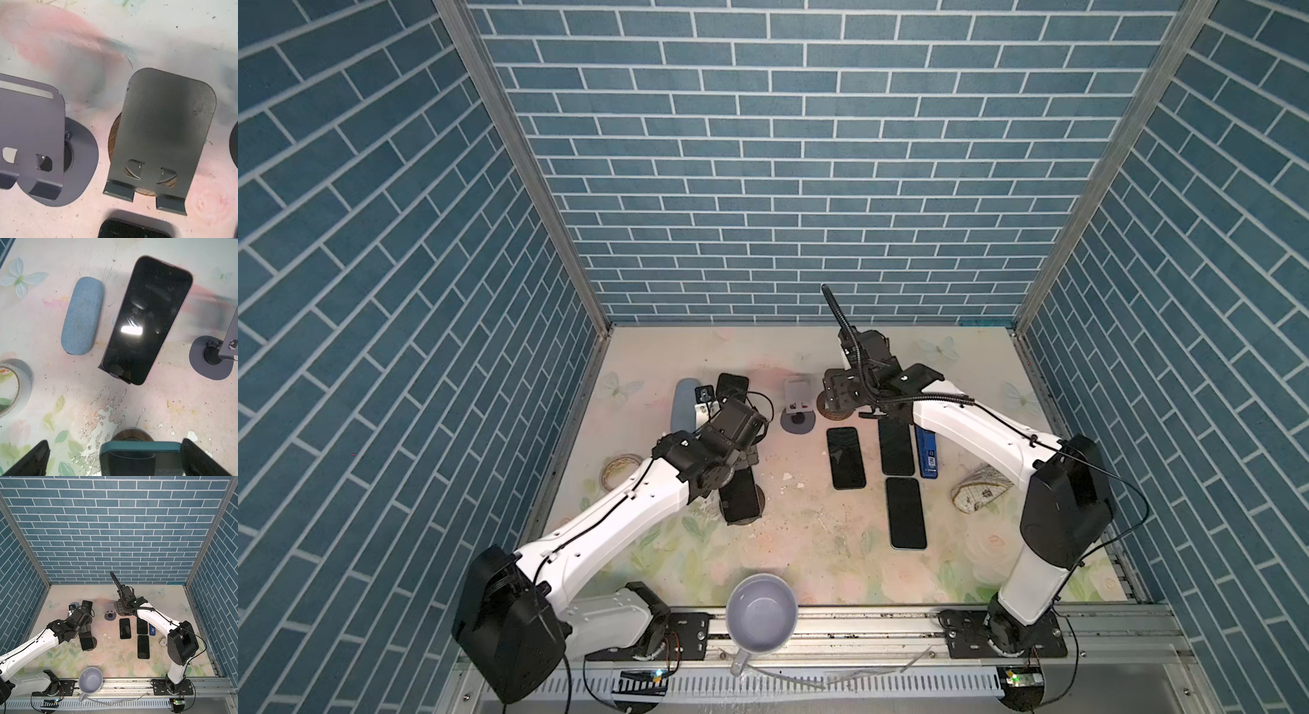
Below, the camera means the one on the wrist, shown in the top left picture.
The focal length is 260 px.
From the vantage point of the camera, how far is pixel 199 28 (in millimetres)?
298

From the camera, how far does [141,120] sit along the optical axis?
0.202 meters

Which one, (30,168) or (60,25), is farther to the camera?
(60,25)

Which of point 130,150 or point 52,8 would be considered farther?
point 52,8

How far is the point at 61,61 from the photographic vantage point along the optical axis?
30.0cm

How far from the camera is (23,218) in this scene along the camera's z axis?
0.263 meters

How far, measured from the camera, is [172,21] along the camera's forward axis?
0.303m

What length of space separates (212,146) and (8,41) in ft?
0.849

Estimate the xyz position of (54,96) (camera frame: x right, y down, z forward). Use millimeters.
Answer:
(-43, -15, 178)

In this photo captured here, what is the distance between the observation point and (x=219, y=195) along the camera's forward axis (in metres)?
0.255

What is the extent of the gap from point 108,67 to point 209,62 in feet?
0.381

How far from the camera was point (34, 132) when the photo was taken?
7.69 inches

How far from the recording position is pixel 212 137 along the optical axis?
0.268 m

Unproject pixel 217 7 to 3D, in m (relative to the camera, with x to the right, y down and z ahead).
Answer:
(0.122, -0.128, 0.303)

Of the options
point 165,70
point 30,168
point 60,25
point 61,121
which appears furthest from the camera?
point 60,25

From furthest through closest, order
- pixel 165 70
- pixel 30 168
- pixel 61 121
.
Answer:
pixel 165 70 → pixel 30 168 → pixel 61 121

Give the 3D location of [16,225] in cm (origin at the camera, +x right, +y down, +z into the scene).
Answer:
(-9.9, 9.7, 26.2)

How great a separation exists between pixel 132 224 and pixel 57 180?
8.7cm

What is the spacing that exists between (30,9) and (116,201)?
0.776 feet

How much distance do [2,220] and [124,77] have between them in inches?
7.26

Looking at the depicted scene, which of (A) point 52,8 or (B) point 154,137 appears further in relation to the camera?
(A) point 52,8

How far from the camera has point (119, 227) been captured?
246 mm

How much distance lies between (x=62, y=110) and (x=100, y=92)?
11.0 centimetres
